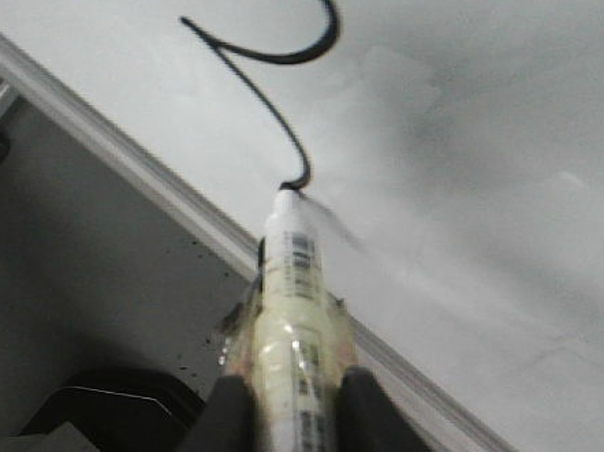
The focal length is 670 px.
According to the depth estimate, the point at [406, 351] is 18.8 cm from the camera.
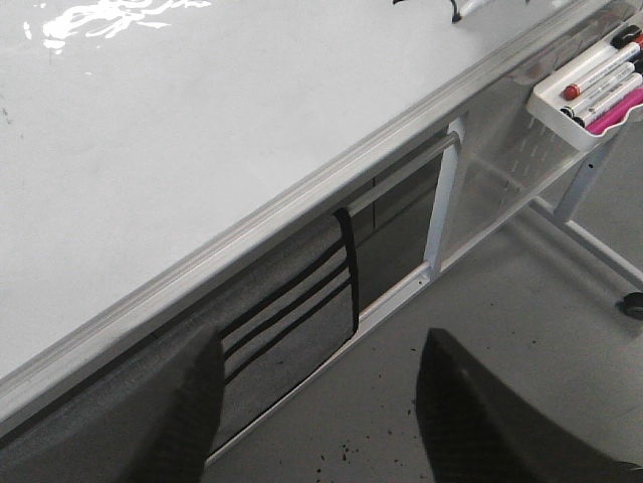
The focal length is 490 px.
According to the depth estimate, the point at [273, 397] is 59.2 cm from the camera.
